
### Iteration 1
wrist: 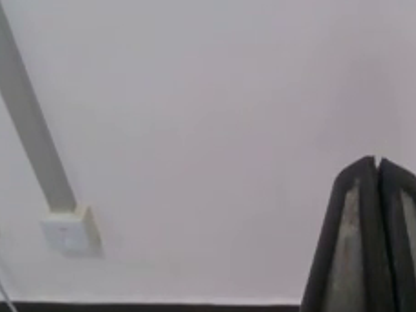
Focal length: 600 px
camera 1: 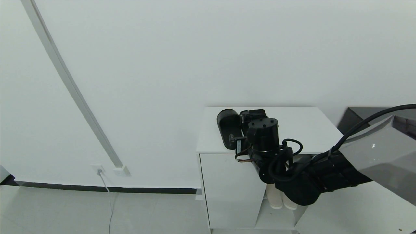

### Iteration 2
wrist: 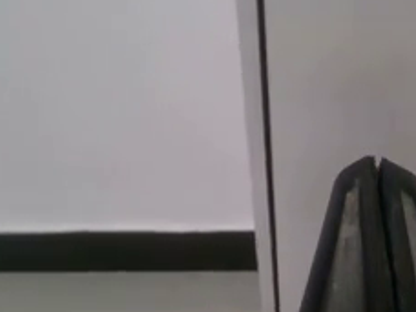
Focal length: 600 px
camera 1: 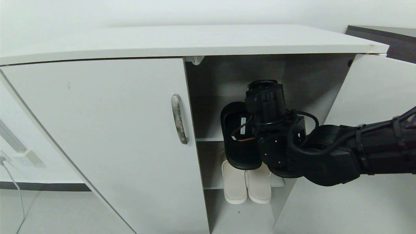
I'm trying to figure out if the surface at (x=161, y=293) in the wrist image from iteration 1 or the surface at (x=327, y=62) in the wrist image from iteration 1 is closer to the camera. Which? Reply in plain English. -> It looks like the surface at (x=327, y=62) in the wrist image from iteration 1 is nearer.
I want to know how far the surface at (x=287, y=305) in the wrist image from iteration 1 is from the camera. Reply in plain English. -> It's about 103.3 cm away.
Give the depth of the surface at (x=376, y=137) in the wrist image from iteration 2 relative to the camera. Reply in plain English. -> Estimated at 30.2 cm.
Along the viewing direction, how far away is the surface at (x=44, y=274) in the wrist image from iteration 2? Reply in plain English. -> Its depth is about 81.2 cm.
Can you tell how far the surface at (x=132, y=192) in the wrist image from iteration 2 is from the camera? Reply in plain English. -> The surface at (x=132, y=192) in the wrist image from iteration 2 sits about 72.1 cm away.
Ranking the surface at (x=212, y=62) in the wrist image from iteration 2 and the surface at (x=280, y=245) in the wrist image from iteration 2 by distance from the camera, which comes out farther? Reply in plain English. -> The surface at (x=212, y=62) in the wrist image from iteration 2 is the farther one.
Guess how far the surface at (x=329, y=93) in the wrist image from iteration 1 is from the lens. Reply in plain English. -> Depth: 75.2 cm.
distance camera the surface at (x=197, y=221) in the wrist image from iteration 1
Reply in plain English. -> Around 93.4 cm.
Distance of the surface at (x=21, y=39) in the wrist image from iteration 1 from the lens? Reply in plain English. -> It's 77.9 cm away.
